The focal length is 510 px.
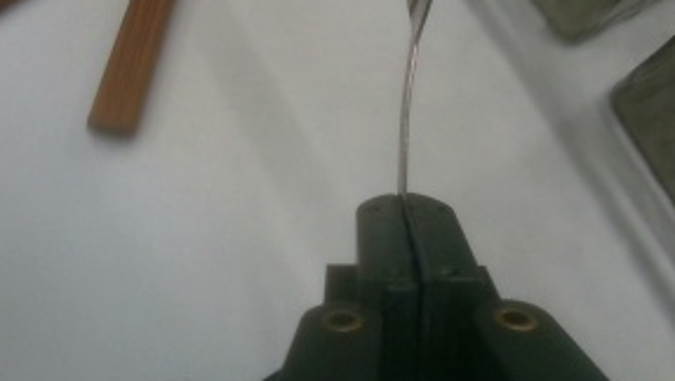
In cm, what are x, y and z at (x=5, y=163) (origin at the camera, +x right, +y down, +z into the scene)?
(-11.7, -0.9, 18.3)

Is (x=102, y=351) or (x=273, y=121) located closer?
(x=102, y=351)

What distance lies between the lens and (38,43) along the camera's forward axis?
19.6cm

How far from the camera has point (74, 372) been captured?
16.6 centimetres

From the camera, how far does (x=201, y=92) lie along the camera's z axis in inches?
7.66

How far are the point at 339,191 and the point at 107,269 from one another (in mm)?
84

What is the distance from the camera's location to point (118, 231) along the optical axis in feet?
0.588

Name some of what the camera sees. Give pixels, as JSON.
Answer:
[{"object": "spoon", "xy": [410, 69]}]

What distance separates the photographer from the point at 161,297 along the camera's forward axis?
17.4cm

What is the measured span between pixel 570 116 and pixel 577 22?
0.036 meters

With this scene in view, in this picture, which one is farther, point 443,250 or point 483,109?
point 483,109

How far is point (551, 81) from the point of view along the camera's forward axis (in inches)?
8.03

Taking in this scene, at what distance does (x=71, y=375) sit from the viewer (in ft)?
0.545

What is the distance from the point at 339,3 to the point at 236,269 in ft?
0.371

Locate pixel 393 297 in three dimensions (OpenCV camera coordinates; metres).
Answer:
(0.009, 0.016, 0.077)

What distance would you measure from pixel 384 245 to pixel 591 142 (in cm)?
14.6

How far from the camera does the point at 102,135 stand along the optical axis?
188 millimetres

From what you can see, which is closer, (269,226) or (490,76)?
(269,226)
